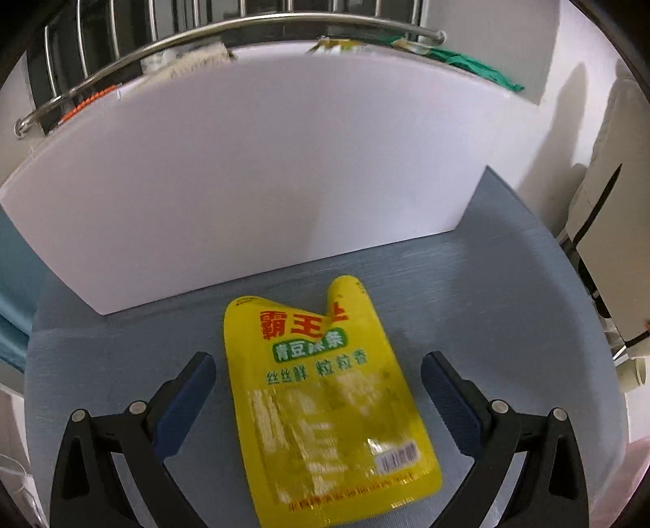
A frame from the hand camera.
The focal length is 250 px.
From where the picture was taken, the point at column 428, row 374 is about 4.0 inches away.
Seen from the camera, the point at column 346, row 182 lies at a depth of 4.3 inches.
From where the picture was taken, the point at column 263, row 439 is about 3.5 inches away.
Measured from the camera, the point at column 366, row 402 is 3.7 inches away.
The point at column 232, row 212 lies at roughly 4.1 inches from the camera.
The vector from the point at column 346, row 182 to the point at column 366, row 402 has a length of 3.9 inches.
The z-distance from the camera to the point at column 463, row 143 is 4.1 inches.
